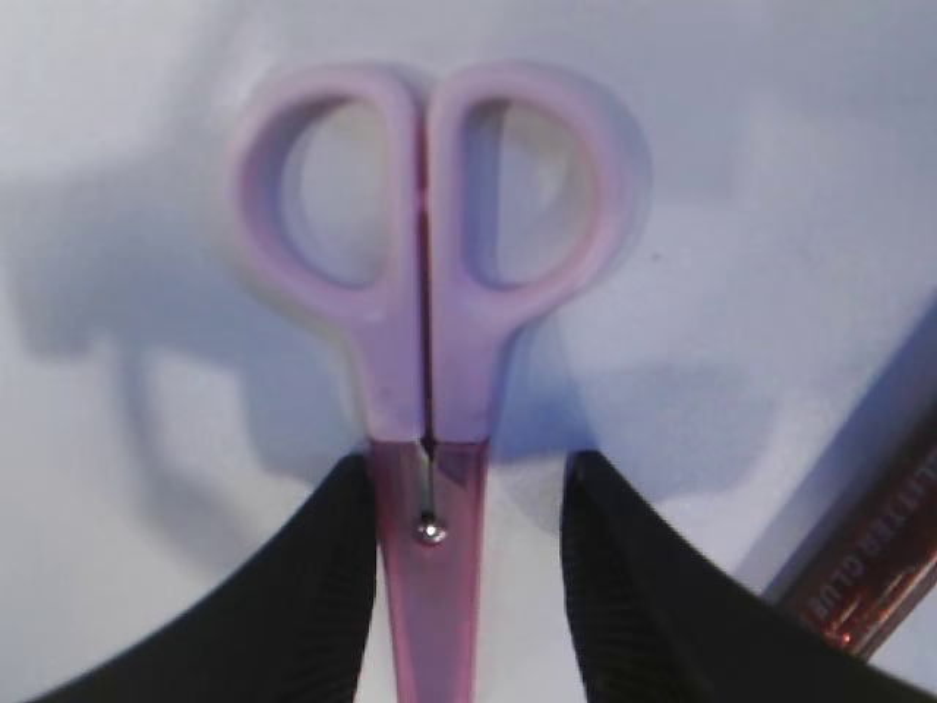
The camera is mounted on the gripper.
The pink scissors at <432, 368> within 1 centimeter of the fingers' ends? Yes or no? No
